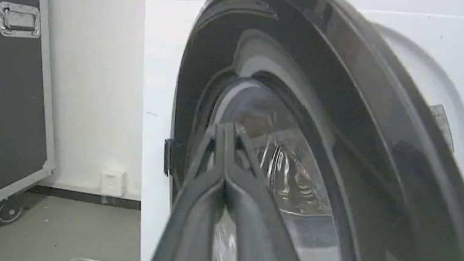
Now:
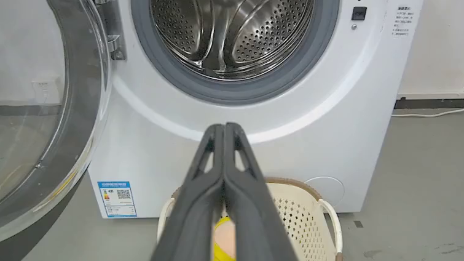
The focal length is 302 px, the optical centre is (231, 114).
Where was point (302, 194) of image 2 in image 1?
out of view
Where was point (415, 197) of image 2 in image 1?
out of view
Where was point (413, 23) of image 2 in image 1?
out of view
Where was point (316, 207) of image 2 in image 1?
out of view
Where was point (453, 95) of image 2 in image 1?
out of view
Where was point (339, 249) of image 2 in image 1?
out of view
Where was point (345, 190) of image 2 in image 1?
out of view
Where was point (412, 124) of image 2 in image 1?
out of view
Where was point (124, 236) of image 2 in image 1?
out of view
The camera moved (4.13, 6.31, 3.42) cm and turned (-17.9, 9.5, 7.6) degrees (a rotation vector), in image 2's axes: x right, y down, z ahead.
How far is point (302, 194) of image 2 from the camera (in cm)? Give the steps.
In image 1: out of view, so can't triangulate
Estimated depth ≈ 61.7 cm
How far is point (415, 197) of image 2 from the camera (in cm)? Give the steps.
In image 1: out of view, so can't triangulate
Estimated depth ≈ 78.9 cm
